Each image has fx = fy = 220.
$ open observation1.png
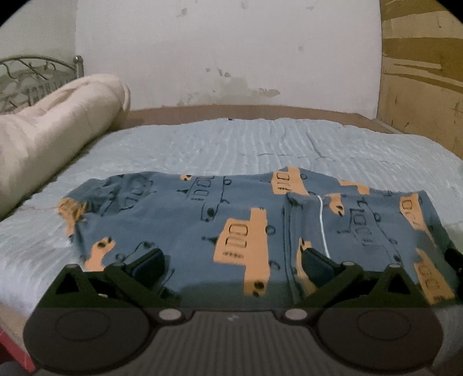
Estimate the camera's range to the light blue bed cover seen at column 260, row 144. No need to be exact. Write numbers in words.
forty-two centimetres
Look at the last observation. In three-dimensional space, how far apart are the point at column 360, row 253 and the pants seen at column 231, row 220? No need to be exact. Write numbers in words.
eleven centimetres
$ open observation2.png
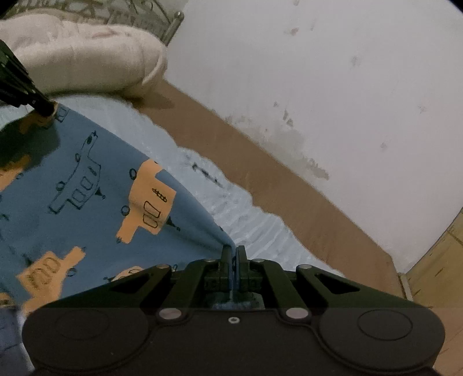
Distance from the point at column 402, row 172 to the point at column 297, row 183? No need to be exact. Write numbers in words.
fifty-six centimetres
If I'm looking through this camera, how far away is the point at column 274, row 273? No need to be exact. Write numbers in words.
nine centimetres
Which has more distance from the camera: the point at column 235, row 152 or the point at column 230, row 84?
the point at column 230, row 84
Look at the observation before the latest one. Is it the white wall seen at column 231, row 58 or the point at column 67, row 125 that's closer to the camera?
the point at column 67, row 125
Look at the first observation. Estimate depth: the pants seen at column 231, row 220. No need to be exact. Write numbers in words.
nineteen centimetres
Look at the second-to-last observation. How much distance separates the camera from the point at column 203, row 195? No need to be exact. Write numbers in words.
twenty-two centimetres
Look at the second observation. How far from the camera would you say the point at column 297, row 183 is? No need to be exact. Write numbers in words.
ninety-seven centimetres
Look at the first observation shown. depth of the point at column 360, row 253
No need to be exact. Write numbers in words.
fifteen centimetres
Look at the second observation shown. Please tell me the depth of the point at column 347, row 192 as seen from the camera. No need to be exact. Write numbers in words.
one hundred one centimetres
